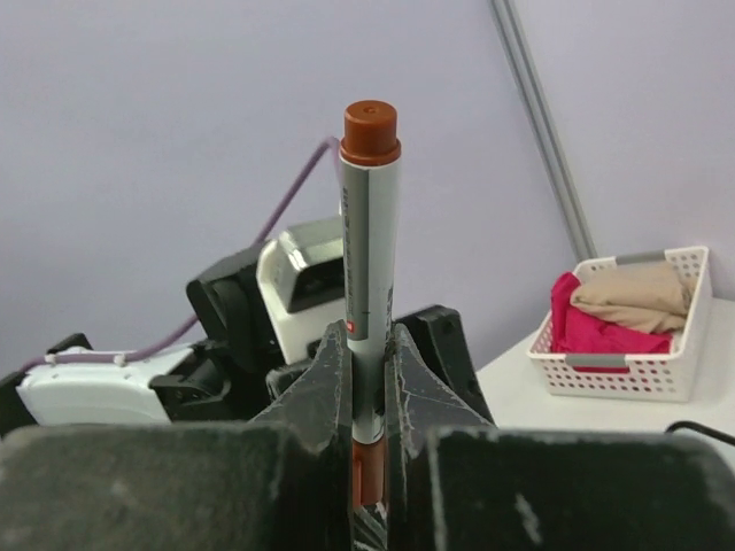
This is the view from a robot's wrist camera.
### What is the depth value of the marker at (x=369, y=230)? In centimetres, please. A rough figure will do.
About 10 centimetres

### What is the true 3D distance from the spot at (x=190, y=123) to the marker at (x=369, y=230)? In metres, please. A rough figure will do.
About 0.70 metres

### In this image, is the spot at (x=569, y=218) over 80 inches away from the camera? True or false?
False

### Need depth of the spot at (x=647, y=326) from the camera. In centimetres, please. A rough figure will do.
About 68 centimetres

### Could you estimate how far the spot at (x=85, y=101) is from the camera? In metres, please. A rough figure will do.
About 0.67 metres

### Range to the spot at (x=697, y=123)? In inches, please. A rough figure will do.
About 27 inches

